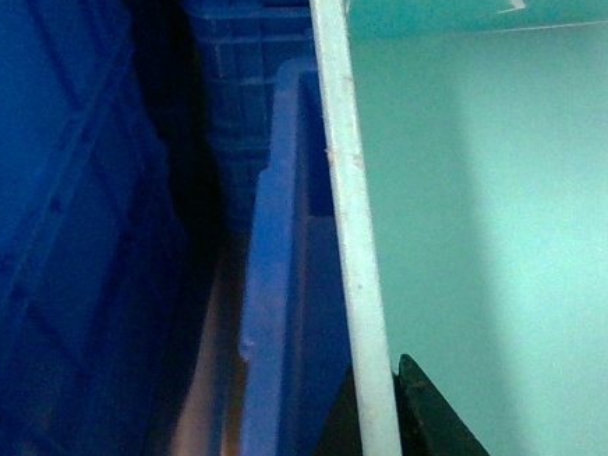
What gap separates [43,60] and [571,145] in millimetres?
340

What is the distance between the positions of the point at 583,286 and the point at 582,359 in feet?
0.07

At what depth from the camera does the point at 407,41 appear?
0.624ft

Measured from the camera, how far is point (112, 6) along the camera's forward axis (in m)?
0.47

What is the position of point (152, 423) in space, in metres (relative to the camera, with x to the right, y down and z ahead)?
(-0.163, 0.212, 0.610)

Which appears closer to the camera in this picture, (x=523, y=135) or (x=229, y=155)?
(x=523, y=135)

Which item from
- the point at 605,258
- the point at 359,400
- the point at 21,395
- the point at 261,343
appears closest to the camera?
the point at 359,400

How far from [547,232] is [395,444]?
0.12 m

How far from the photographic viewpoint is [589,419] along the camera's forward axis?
150 millimetres

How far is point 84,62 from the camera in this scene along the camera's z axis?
1.424 ft

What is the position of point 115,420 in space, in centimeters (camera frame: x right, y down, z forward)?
(-17.1, 17.5, 51.4)

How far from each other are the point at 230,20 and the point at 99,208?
19.9 centimetres

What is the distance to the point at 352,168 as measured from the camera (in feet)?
0.24

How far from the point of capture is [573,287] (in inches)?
6.39

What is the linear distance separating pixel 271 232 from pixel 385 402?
248 mm

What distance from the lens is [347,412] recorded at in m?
0.08

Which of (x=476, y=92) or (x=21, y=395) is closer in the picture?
(x=476, y=92)

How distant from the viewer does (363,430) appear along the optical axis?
0.07 metres

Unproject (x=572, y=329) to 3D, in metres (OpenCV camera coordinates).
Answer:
(0.078, 0.029, 0.158)

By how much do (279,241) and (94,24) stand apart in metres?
0.26

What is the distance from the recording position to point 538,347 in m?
0.16

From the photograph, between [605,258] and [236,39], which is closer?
[605,258]

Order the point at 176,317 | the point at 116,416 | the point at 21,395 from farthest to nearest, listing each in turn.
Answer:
the point at 176,317, the point at 116,416, the point at 21,395
